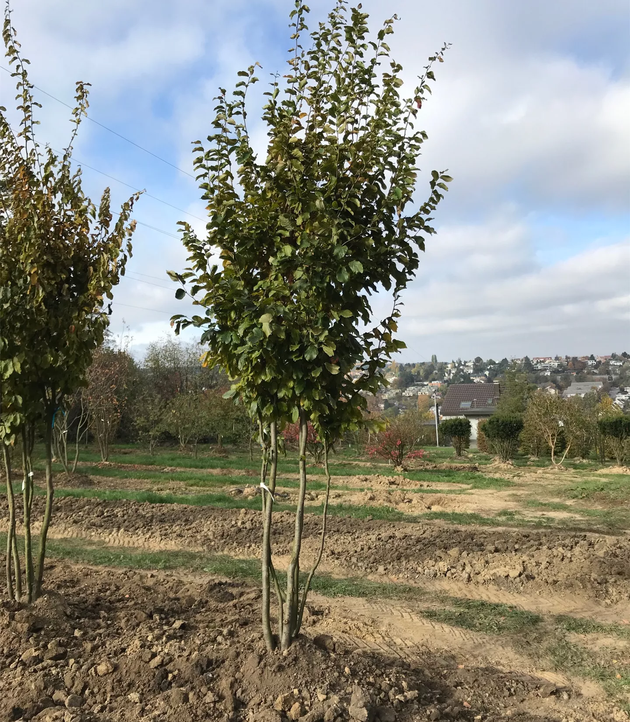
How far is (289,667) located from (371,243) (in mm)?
2686

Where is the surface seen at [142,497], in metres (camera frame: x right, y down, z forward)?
(-3.52, 2.79, 11.25)

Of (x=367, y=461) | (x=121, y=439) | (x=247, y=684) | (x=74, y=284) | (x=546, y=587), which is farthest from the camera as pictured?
(x=121, y=439)

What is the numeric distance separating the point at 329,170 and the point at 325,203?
0.67 ft

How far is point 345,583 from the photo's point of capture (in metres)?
6.61

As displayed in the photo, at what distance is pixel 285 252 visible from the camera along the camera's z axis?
135 inches

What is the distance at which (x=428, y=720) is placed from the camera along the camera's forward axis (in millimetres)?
3139

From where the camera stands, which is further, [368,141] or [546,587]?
[546,587]

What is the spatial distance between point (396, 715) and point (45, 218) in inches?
176

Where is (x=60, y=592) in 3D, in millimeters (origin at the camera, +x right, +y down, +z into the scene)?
(-2557, 2320, 5523)

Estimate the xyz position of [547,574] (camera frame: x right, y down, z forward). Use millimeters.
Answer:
(2816, 2588, 6680)

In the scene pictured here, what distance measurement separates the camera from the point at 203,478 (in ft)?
51.1

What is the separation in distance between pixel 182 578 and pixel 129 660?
3061 millimetres

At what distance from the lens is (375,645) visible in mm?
4531

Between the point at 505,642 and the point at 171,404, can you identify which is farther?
the point at 171,404

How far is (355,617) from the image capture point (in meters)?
5.30

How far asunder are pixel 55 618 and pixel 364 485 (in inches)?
466

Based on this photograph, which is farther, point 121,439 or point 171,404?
point 121,439

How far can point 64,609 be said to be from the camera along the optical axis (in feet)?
14.9

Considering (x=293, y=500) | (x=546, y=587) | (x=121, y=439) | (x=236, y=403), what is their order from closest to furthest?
(x=236, y=403) → (x=546, y=587) → (x=293, y=500) → (x=121, y=439)

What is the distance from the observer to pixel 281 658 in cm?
348

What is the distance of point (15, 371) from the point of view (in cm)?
440

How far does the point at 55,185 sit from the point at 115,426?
66.5 ft
